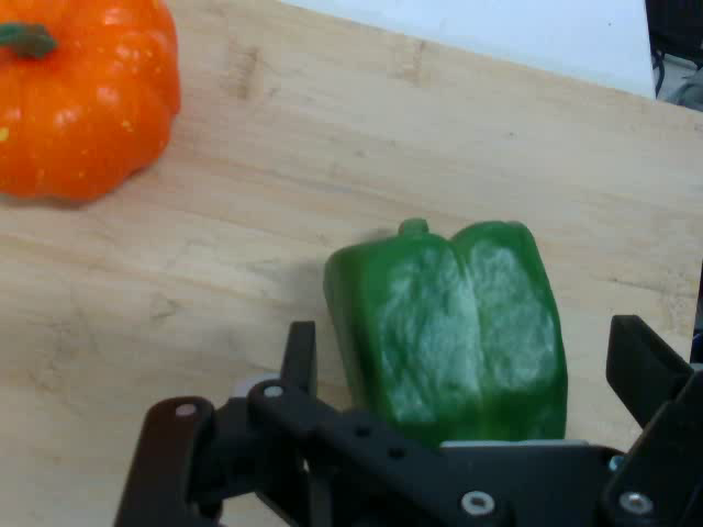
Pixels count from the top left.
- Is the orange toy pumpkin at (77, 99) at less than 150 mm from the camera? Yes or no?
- No
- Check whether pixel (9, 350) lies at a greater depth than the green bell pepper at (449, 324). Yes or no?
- Yes
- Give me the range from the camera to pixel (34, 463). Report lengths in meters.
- 0.220 m from the camera.
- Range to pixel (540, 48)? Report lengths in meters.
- Close to 0.295 m.
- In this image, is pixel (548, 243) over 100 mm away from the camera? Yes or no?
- Yes
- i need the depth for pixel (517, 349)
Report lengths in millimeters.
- I'd say 183 mm.
